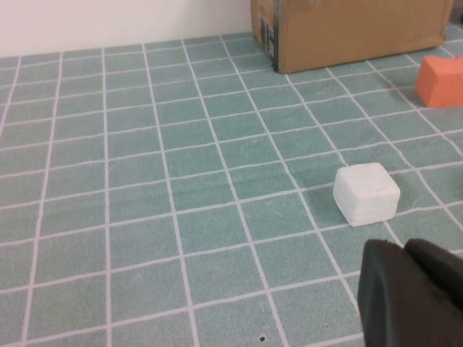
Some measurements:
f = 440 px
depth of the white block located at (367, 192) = 306 mm
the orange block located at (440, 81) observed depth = 411 mm
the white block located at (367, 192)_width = 46 mm
